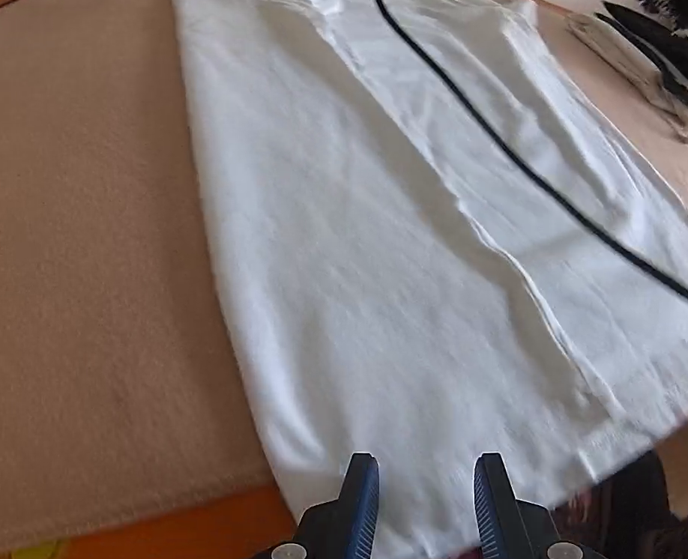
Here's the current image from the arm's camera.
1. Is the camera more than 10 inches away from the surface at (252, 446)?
No
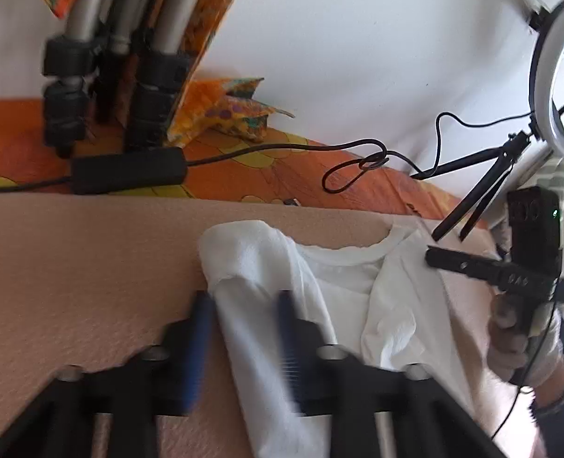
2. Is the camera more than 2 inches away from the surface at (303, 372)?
Yes
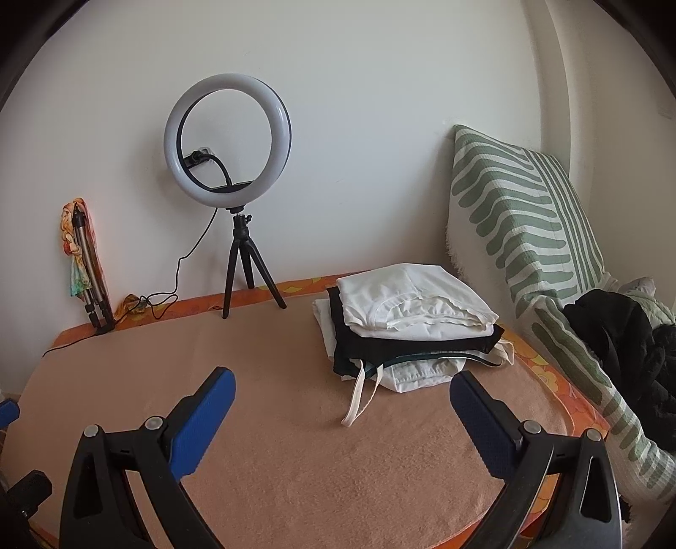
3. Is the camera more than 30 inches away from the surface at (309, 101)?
No
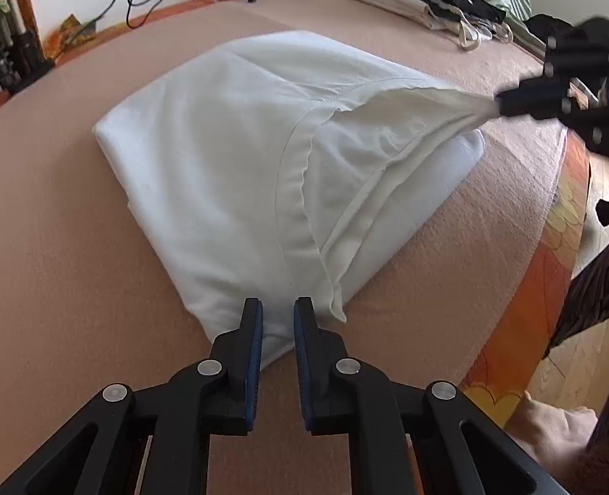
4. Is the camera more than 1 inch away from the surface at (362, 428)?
Yes
